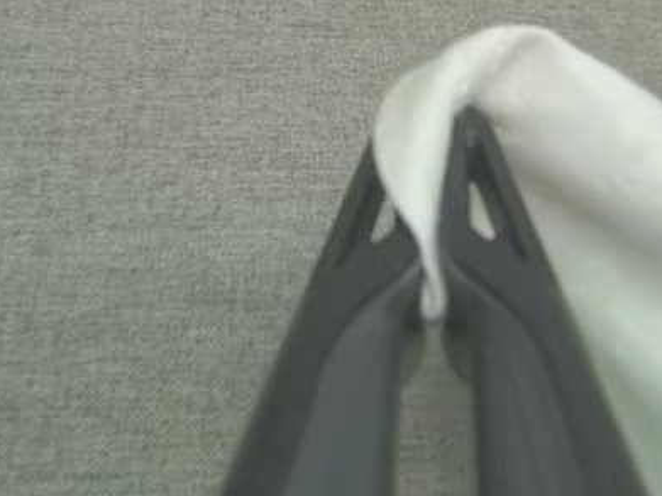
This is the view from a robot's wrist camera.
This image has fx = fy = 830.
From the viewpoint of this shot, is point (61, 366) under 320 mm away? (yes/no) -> yes
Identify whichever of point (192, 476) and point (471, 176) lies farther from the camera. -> point (192, 476)
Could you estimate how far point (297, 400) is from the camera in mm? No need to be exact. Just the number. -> 70
